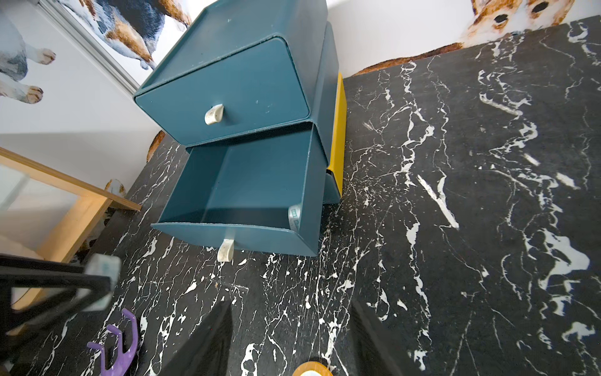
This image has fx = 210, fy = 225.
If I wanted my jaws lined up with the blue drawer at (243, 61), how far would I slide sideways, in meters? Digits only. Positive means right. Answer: -0.042
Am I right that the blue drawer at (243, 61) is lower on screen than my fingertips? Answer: no
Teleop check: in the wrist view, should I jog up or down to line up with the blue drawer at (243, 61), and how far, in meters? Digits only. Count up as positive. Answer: 0.099
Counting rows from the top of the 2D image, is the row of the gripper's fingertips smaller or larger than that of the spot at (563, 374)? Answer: smaller
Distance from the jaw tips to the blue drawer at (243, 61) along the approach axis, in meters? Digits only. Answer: 0.136
